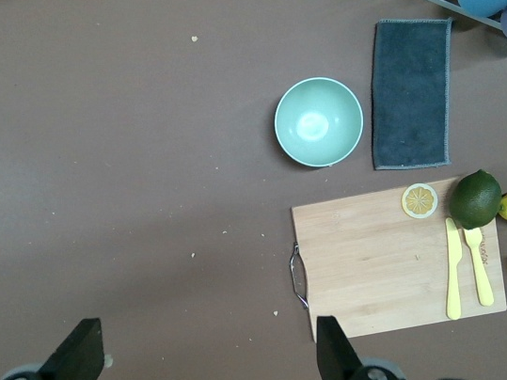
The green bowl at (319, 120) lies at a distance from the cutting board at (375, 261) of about 9.8 inches.
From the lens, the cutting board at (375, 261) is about 23.6 inches away.
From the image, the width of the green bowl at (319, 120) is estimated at 5.2 inches.
